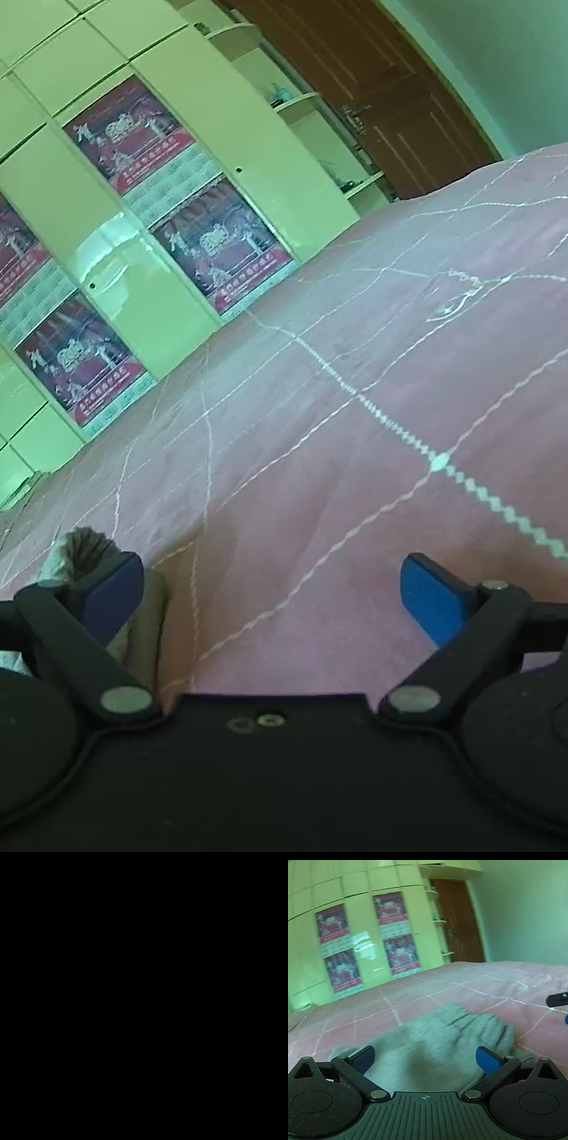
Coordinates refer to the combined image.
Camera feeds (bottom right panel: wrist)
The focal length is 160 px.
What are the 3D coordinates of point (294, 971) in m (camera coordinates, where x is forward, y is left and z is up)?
(1.469, 1.637, 0.381)

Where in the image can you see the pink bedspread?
(404, 998)

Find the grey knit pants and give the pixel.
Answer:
(437,1043)

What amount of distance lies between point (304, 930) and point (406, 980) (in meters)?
1.525

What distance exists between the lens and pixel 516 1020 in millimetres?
341

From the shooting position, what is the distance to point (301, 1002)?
5.180ft

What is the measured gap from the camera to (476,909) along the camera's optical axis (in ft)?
9.101

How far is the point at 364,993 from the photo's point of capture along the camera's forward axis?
119.8 centimetres

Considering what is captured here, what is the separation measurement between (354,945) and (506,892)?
2499 mm

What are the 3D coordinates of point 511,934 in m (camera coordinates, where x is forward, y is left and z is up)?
(2.337, -1.422, 1.135)

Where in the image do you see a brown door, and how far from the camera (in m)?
(458, 922), 2.669 m

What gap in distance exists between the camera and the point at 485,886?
2358 mm

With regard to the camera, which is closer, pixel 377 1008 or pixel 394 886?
pixel 377 1008

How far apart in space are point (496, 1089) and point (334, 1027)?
0.684 m

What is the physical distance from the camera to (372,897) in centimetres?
167.8

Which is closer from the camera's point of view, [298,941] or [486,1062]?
[486,1062]

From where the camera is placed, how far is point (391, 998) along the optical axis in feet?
2.649

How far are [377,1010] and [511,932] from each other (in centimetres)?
261.1

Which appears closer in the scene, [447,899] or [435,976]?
[435,976]

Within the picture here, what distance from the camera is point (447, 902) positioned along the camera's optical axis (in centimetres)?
250.8
